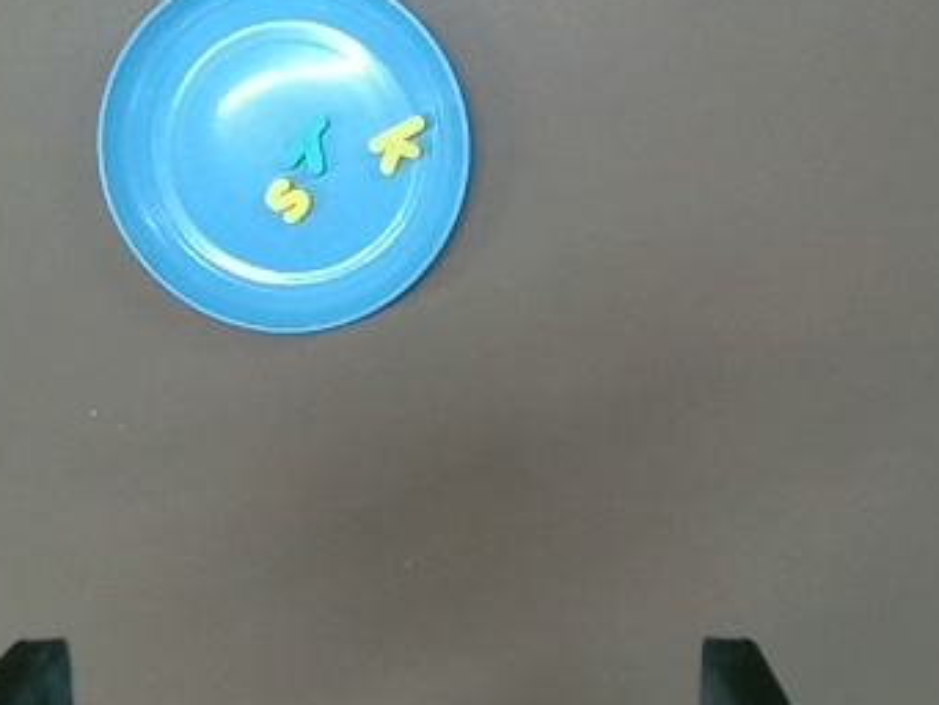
1. Please tell me the depth of the blue plate at pixel (287, 152) as seen from the camera.
58.5 cm
2. need to line the fingers up with the blue plate at pixel (287, 152), which way, left or right?
Left
3. Up or down, in the image from the gripper's camera, to point the fingers at the blue plate at pixel (287, 152)?
Up
